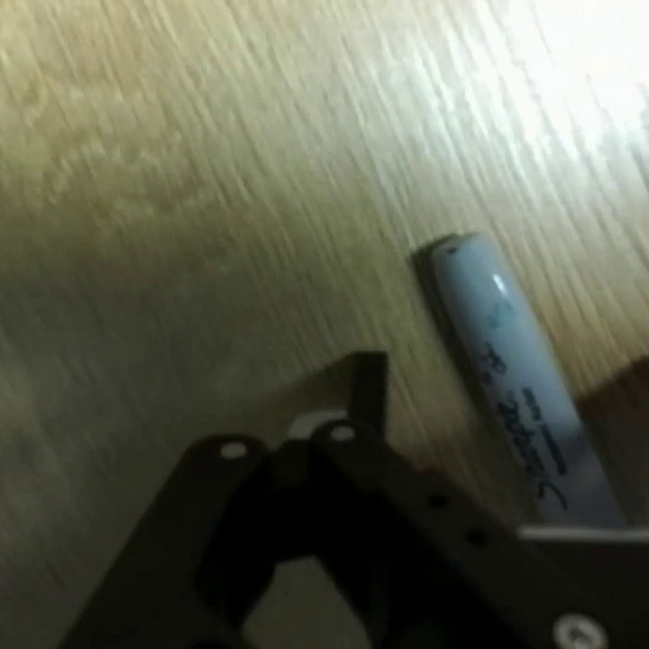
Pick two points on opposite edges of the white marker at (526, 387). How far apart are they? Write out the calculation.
Physical size ≈ 2.0 cm
Endpoints: (489, 404), (560, 372)
Size in the image = sqrt((560 - 489)^2 + (404 - 372)^2) = 78 px
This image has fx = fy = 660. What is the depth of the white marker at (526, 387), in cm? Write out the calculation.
Depth = focal length * physical size / size in the image = 660 * 2.0 / 78 = 16.9 cm
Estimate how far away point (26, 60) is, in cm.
15.2
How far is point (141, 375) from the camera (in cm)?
16.9
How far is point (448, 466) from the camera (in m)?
0.18
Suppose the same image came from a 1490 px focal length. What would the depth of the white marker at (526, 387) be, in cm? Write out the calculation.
Depth = focal length * physical size / size in the image = 1490 * 2.0 / 78 = 38.2 cm
